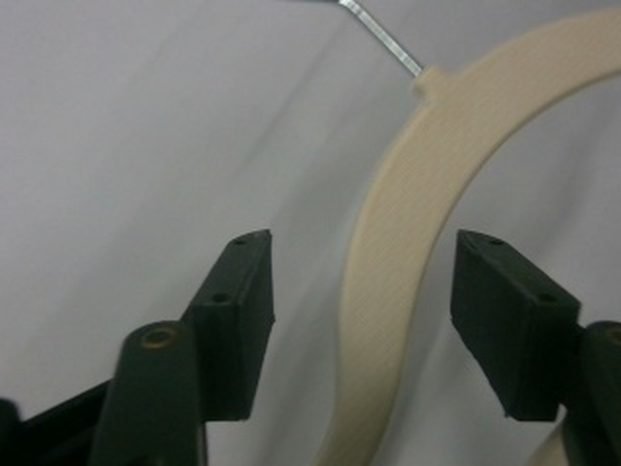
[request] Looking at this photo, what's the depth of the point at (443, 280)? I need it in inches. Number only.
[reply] 5.0
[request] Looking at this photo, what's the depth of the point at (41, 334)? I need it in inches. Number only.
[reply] 5.4
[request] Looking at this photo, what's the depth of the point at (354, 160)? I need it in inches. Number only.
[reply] 6.1
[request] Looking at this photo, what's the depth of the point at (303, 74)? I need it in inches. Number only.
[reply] 6.8
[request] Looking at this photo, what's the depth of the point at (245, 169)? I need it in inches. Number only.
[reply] 6.1
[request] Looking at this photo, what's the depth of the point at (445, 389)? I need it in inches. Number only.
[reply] 4.8
